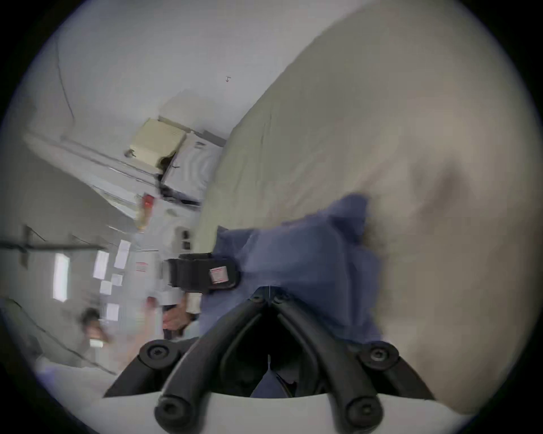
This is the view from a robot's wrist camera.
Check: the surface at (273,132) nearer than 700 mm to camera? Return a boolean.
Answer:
True
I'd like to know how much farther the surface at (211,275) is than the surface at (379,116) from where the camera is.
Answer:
Behind the surface at (379,116), at a greater camera distance, sits the surface at (211,275), by 68 mm.
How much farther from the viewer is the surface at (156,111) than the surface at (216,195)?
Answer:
Relative to the surface at (216,195), the surface at (156,111) is further back by 487 mm.
